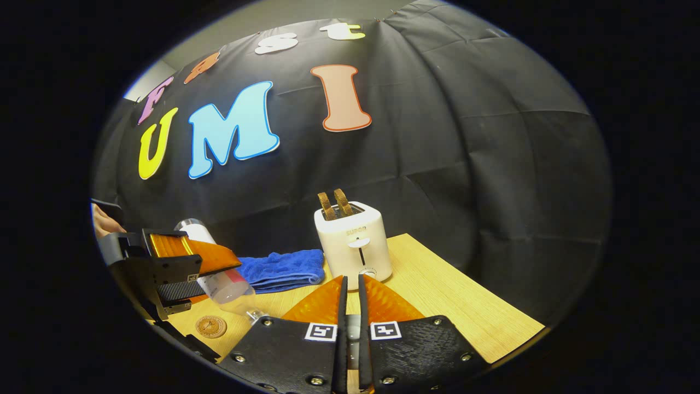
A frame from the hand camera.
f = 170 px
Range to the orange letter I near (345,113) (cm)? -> about 49.5 cm
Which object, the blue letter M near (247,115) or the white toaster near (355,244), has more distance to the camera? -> the blue letter M
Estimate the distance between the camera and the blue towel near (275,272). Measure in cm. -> about 38.5 cm
